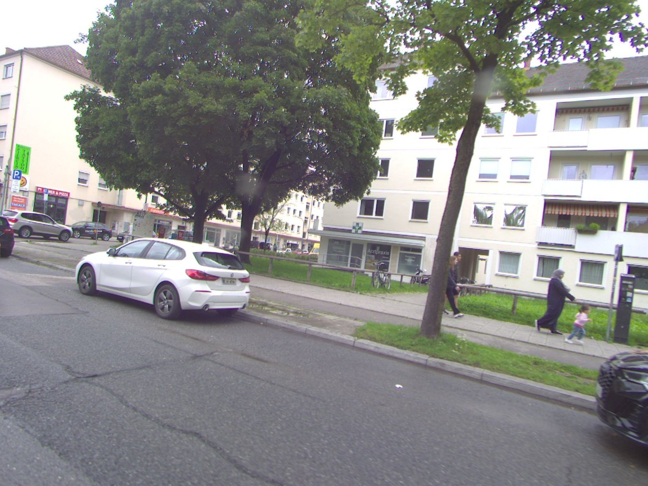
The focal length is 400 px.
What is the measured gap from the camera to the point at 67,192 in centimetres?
3865

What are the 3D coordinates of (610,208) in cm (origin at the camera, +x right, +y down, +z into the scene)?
(1704, -194, 2431)

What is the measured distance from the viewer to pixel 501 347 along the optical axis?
815cm

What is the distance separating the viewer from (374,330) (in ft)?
26.4

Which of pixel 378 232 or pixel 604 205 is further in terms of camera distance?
pixel 378 232

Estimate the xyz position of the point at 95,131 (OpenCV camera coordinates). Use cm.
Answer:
(-1112, -521, 1927)

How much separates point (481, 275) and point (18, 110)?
45.7 m

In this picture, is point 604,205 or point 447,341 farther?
point 604,205

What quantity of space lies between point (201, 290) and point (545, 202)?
2443 cm

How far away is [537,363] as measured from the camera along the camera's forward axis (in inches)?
289

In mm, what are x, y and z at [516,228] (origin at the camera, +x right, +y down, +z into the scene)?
(12265, -901, 25894)

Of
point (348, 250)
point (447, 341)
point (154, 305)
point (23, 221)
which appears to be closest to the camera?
point (447, 341)

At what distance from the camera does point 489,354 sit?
7.20m

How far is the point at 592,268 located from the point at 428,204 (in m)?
12.1

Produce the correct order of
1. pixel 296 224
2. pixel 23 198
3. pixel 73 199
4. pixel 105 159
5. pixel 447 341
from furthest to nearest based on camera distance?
pixel 296 224
pixel 73 199
pixel 23 198
pixel 105 159
pixel 447 341

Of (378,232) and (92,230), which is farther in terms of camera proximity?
(92,230)

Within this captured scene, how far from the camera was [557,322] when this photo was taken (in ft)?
34.3

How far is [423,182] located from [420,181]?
0.20m

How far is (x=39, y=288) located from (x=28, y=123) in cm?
3544

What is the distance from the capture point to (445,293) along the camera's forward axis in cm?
767

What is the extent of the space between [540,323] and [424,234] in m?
18.3

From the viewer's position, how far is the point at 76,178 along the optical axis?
39364 mm

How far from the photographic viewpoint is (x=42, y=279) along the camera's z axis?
9.75 metres
